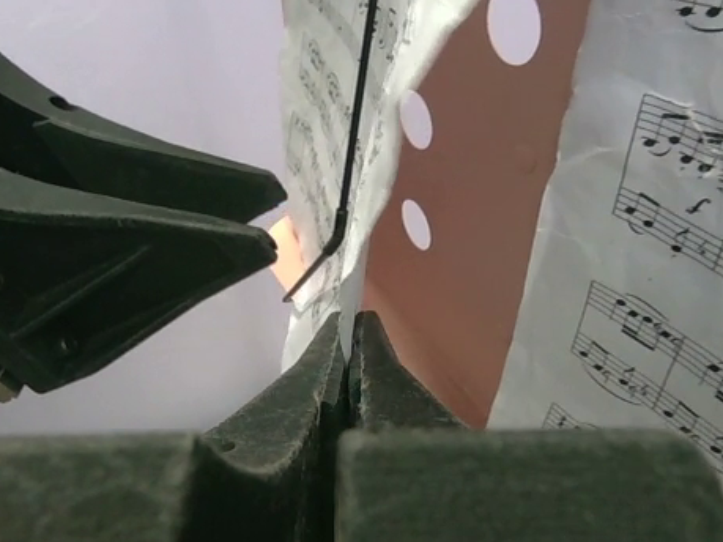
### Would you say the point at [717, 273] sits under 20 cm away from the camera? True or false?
True.

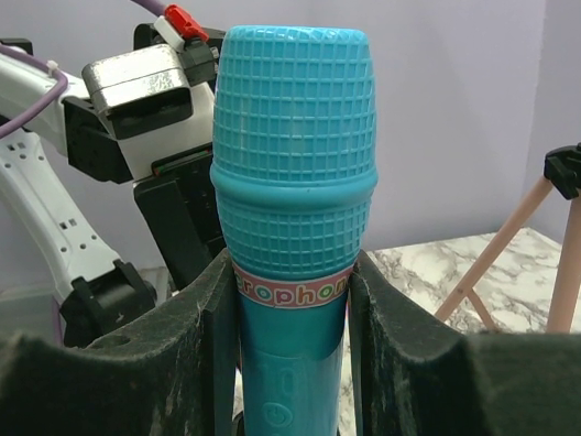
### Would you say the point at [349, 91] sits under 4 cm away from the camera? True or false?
False.

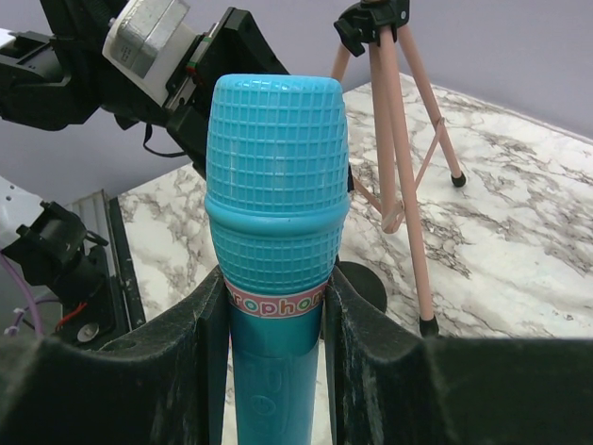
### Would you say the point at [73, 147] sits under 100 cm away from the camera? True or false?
True.

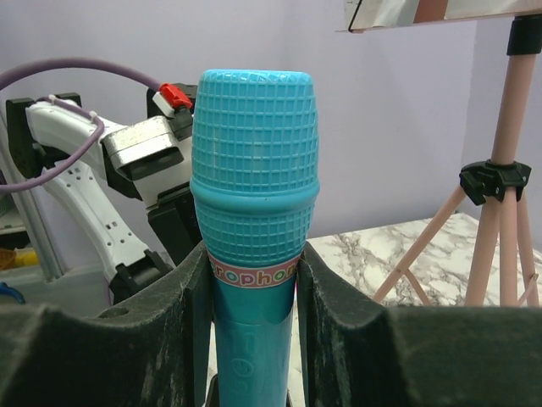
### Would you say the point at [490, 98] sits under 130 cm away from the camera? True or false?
True.

